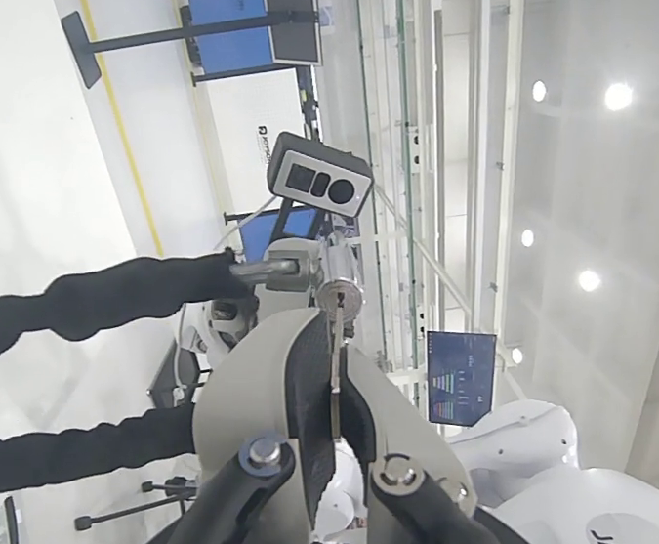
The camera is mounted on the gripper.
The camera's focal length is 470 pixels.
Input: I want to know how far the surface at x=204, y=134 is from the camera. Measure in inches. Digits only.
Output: 177.6
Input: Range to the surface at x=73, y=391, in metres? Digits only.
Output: 0.459
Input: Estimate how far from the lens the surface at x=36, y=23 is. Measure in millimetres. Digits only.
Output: 519
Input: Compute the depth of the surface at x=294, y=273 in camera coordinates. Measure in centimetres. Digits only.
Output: 19.4
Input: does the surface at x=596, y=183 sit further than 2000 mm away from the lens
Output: yes
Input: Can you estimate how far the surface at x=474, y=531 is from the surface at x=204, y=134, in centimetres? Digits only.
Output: 477.5
